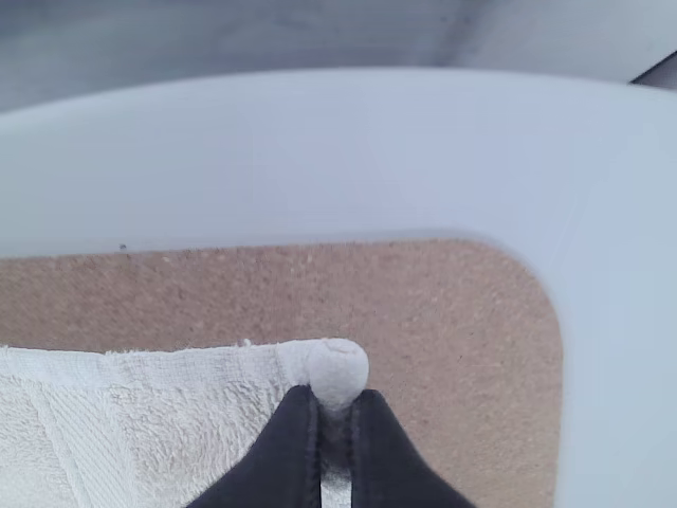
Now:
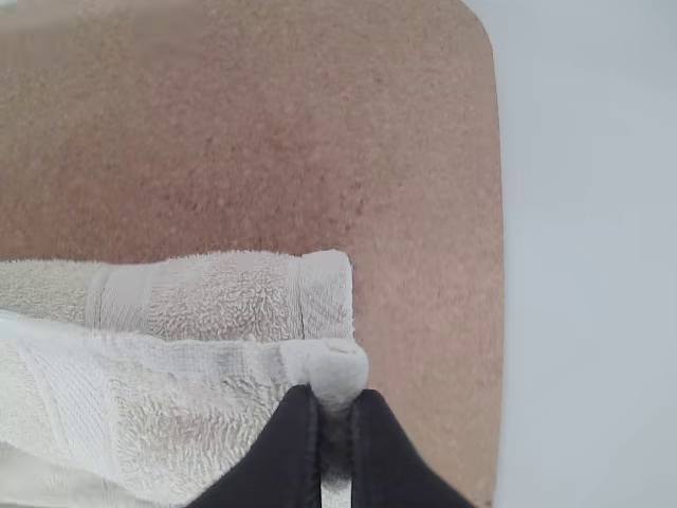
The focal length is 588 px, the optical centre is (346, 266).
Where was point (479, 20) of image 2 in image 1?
[550, 308]
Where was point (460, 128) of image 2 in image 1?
[517, 467]
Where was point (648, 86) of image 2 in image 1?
out of view
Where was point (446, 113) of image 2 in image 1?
[503, 453]
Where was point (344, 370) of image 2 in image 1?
moved
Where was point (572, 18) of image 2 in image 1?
[658, 268]
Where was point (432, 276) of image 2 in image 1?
out of view
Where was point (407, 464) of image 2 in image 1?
on the gripper
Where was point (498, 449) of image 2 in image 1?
out of view
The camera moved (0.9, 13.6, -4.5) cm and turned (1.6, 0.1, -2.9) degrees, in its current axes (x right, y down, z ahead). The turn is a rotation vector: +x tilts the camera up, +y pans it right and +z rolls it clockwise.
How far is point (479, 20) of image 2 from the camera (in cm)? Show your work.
Same point in image 1: (550, 308)
Lens distortion: too large to triangulate
Estimated depth: about 23.8 cm
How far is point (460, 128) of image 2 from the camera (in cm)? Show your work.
Same point in image 1: (517, 467)
Lens distortion: too large to triangulate
Estimated depth: about 23.0 cm
